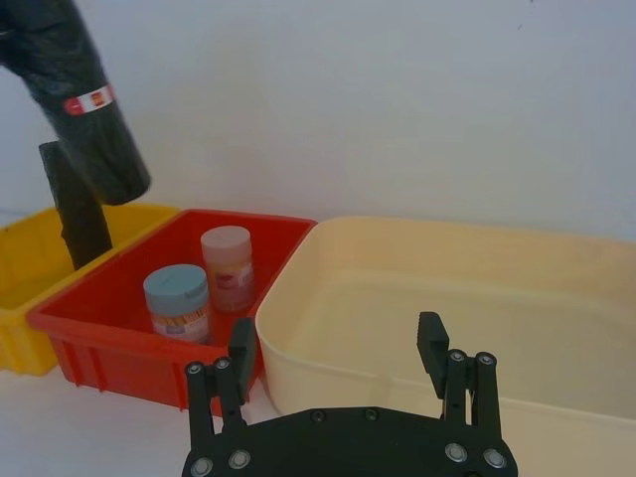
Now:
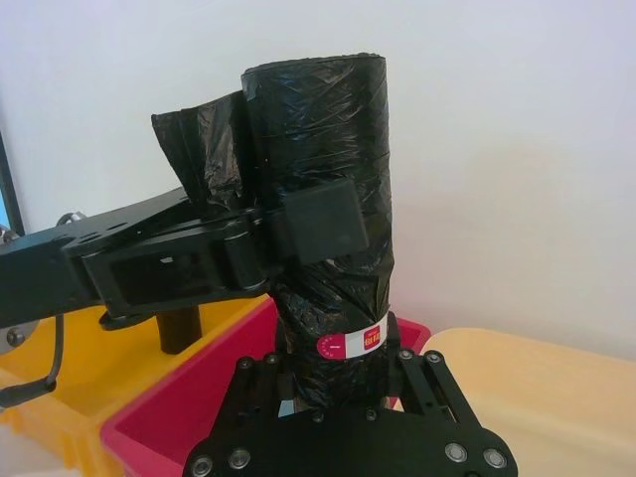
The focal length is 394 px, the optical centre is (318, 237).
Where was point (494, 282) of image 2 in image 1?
[367, 181]
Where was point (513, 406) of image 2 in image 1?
[385, 275]
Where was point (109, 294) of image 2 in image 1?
moved
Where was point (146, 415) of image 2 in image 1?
[68, 307]
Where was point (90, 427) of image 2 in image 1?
[16, 317]
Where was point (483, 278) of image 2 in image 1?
[358, 179]
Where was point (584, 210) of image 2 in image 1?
[427, 112]
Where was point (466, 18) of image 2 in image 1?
out of view
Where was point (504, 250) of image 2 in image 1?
[372, 153]
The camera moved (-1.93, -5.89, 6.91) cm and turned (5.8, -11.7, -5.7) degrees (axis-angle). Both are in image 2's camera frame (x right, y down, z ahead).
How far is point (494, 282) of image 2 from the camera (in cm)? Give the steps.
Match in image 1: (367, 181)
Lens distortion: small
With the camera's turn undone = (367, 181) rotated by (-5.8, 11.7, 5.7) degrees = (455, 229)
Shift in y = 229 - 282 = -53 px
Pixels from centre = 229 - 237 = -8 px
Depth = (focal length × move down - pixels from centre × move ahead) / shift = (394 × (-5.89) - (-8) × 6.91) / (-53) = (-2320.66 - (-55.28)) / (-53) = -2265.38 / (-53) = 42.7 cm
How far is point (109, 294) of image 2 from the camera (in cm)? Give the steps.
Match in image 1: it moved, so can't triangulate
Depth by eye ≈ 10.5 cm
